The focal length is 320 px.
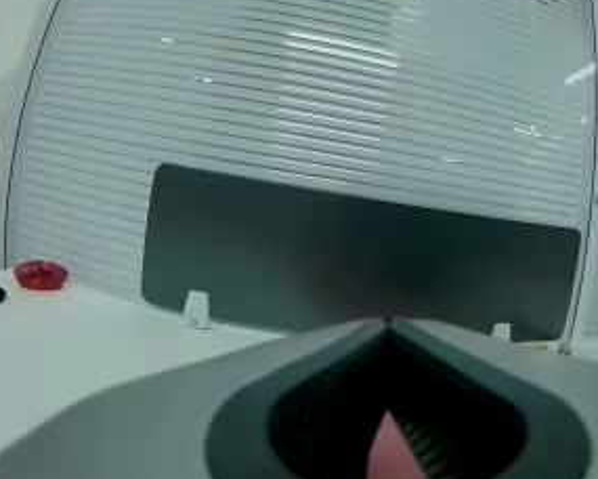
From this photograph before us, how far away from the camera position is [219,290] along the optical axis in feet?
1.786

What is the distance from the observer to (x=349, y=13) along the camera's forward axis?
1.604 feet

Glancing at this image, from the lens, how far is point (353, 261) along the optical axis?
518 mm

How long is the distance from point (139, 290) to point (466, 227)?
1.931ft

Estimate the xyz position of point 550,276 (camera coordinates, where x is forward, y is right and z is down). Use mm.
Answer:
(494, 474, 95)

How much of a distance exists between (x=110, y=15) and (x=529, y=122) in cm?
88.7

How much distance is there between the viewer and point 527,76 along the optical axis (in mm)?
472

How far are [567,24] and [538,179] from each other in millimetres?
404

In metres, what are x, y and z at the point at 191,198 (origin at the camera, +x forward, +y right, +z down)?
(0.522, -0.176, -0.062)

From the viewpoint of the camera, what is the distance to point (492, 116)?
1.621 feet

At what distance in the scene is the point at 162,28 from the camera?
0.515m

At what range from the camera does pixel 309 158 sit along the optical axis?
0.535 m

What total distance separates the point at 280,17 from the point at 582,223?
0.761 meters

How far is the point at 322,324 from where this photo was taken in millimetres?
540

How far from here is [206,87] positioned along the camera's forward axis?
52.8 centimetres

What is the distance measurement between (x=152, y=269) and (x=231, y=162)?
0.743 feet

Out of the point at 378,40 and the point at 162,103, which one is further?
the point at 162,103

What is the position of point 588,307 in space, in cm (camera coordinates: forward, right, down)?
(52.3, 61.8, 19.0)

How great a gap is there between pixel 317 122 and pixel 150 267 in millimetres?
379
